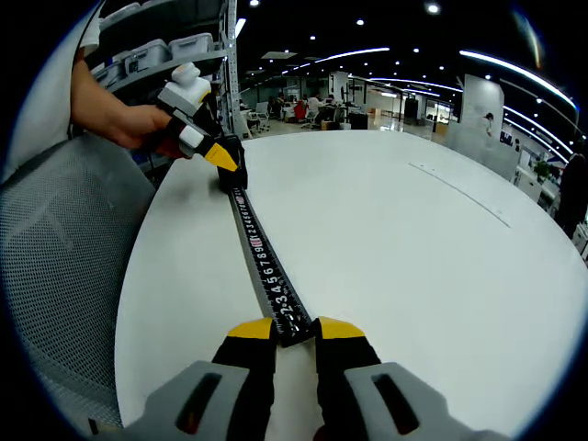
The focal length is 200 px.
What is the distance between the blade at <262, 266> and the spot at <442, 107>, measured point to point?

Roughly 268.9 in.

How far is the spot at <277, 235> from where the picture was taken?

Roughly 8.2 in.

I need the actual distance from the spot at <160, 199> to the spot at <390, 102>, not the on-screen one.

Roughly 265.2 in.

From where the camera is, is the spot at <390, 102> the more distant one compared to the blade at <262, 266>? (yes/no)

Yes.

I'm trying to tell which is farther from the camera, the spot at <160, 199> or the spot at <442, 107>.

The spot at <442, 107>.

